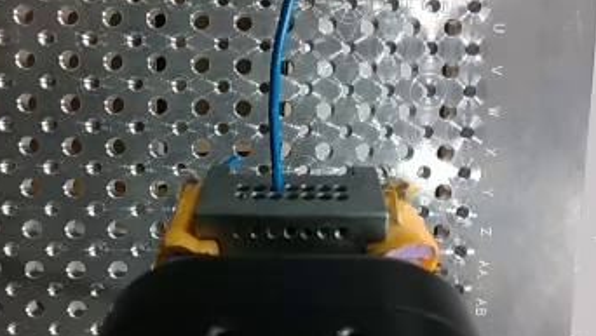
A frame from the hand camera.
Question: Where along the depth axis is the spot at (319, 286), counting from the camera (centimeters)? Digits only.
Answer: 8.5

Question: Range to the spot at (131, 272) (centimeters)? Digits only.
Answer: 25.8

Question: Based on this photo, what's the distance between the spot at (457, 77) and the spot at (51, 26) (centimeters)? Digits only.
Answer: 19.6

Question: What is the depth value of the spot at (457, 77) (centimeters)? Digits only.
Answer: 26.1

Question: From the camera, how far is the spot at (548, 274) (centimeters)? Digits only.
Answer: 27.5

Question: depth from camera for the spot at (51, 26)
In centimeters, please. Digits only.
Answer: 24.3

